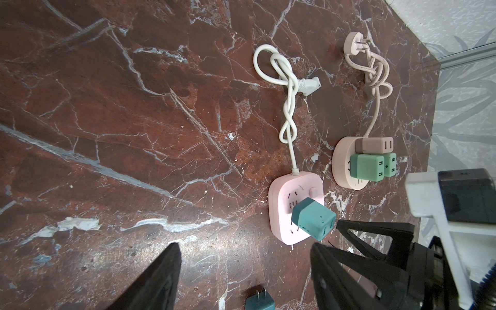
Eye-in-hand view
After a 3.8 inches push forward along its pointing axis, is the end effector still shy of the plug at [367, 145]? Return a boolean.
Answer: True
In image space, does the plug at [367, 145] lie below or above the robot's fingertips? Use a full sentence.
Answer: In the photo, the plug at [367, 145] is above the robot's fingertips.
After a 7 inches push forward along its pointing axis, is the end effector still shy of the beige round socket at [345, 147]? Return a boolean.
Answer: True
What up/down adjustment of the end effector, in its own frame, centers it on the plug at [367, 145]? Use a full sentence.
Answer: The TCP, moving up or down in gripper coordinates to center on the plug at [367, 145], needs to go 4.1 centimeters down.
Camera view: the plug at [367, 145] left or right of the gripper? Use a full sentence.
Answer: In the photo, the plug at [367, 145] is found to the right of the gripper.
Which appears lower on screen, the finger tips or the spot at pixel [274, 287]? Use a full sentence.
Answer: The spot at pixel [274, 287] is lower in the photo.
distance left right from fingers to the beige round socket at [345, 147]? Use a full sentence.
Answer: Lining my fingers up with the beige round socket at [345, 147] takes a sideways move of 19.4 centimeters to the right.
